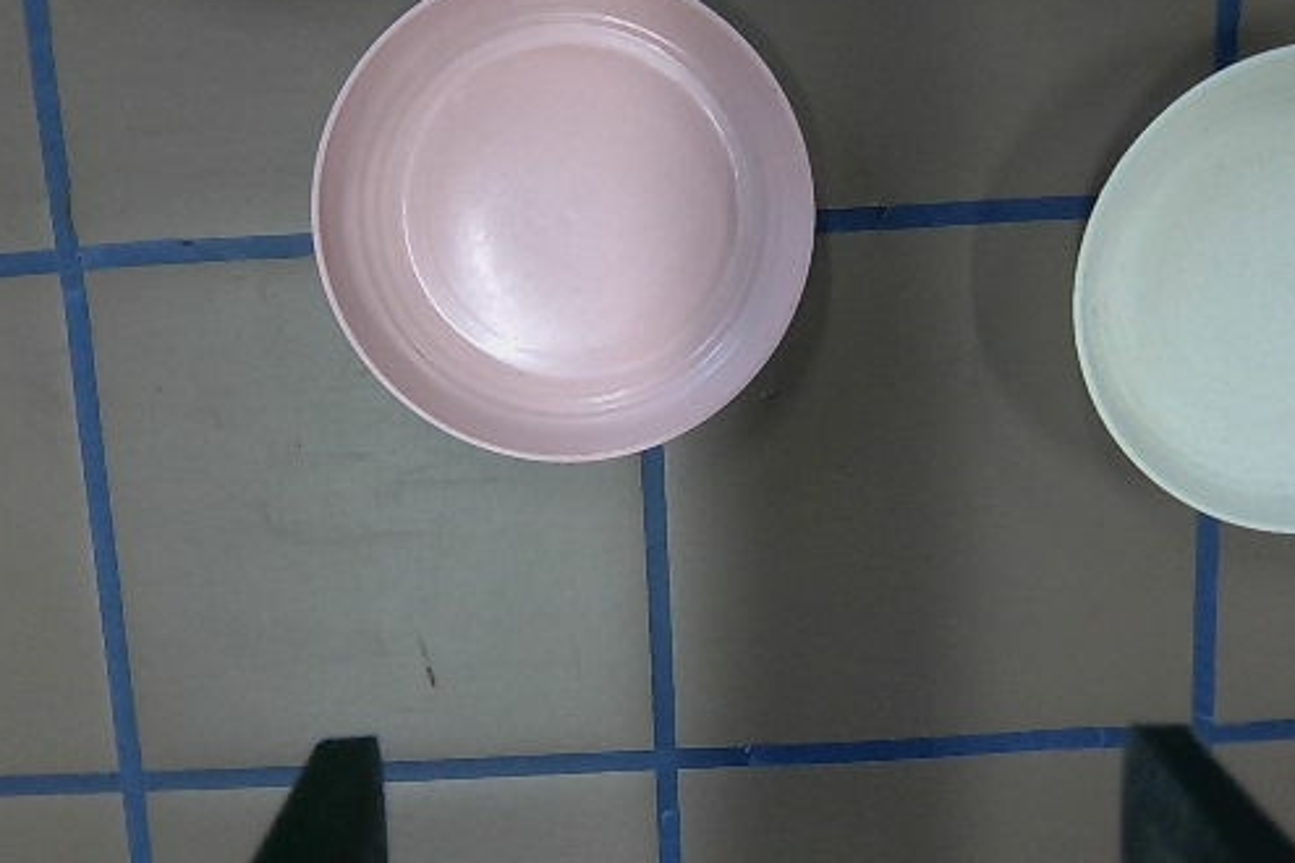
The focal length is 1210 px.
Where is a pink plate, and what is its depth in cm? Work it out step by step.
Position in the image: (566, 181)
Edges: (315, 210), (812, 210)
Span in the image = 812 - 315 = 497 px
Physical span ≈ 20.7 cm
Depth = focal length · physical span / span in the image = 1210 · 20.7 / 497 = 50.4 cm
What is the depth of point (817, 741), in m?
0.548
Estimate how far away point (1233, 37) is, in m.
0.495
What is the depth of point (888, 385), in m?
0.520
